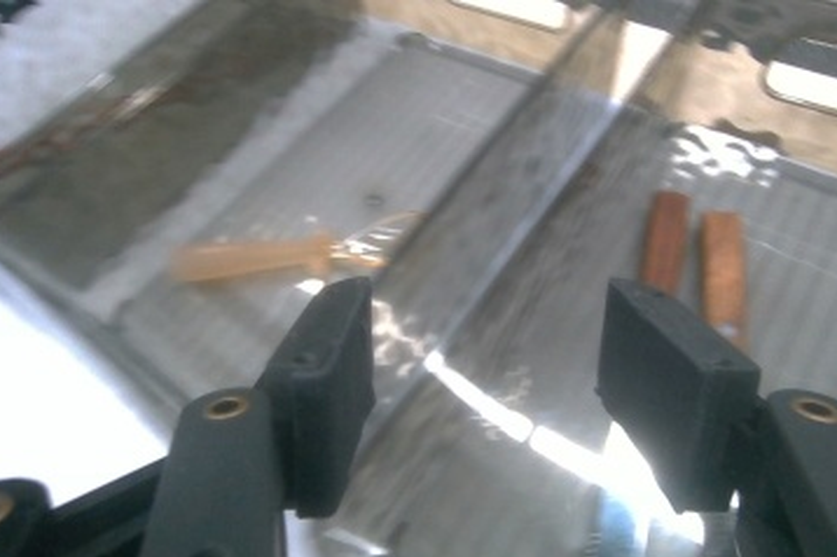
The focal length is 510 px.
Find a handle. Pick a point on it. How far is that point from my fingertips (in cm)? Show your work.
Where the fingertips would meet: pixel (481, 310), depth ≈ 11.2 cm
Handle: pixel (209, 263), depth ≈ 25.0 cm
Forward = object depth - fingertip depth = 25.0 - 11.2 = 13.8 cm
Right of the fingertips ≈ -12.3 cm
Down from the fingertips ≈ -1.5 cm
Total distance = sqrt(forward^2 + right^2 + down^2) = sqrt(13.8^2 + (-12.3)^2 + (-1.5)^2) = 18.5 cm
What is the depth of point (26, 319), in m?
0.265
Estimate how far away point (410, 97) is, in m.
0.311
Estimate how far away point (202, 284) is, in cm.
25.8
